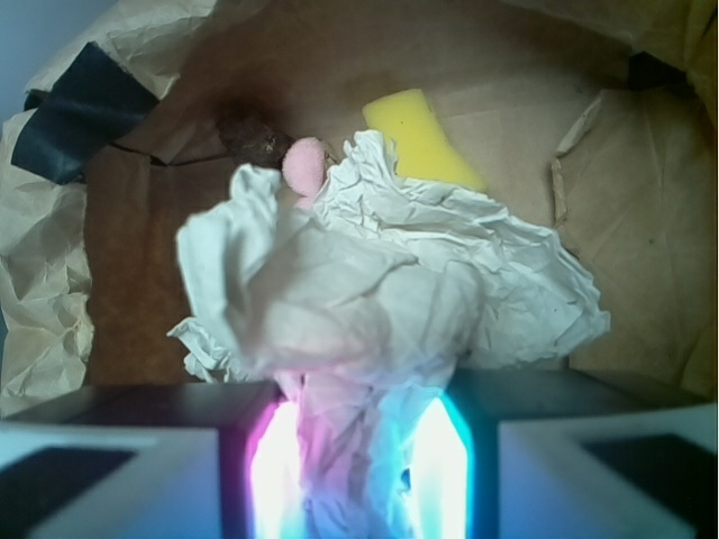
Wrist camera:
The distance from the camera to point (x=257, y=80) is 16.3 centimeters.
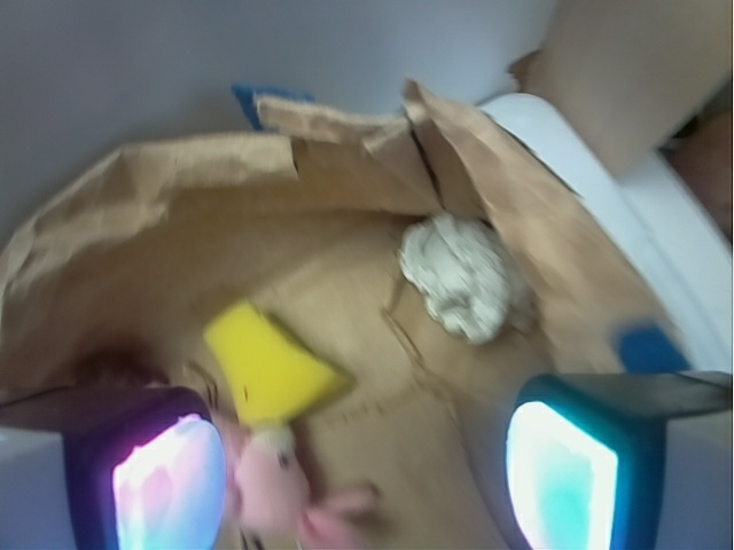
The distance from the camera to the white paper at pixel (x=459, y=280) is 14.3 centimeters.
